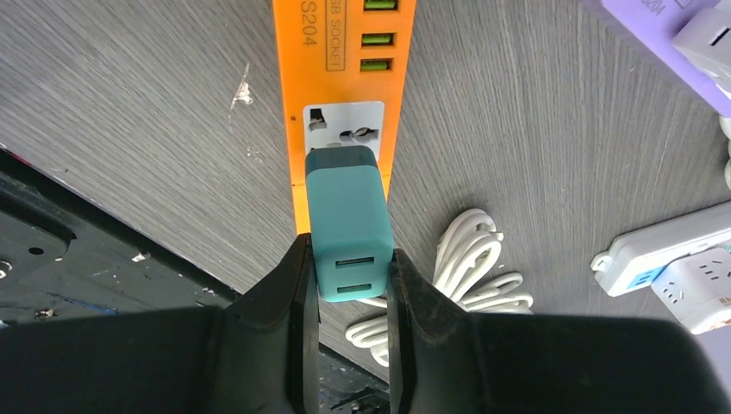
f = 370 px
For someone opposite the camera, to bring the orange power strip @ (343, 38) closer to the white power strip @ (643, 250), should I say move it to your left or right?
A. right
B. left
B
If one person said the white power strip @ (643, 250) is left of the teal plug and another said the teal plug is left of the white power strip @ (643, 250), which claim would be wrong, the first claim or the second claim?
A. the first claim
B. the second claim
A
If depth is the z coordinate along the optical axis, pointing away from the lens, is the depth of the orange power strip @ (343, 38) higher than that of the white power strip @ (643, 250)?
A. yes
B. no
B
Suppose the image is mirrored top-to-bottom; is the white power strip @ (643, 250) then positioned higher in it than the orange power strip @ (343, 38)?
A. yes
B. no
A
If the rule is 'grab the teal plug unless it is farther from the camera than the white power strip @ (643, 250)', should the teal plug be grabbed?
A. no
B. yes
B
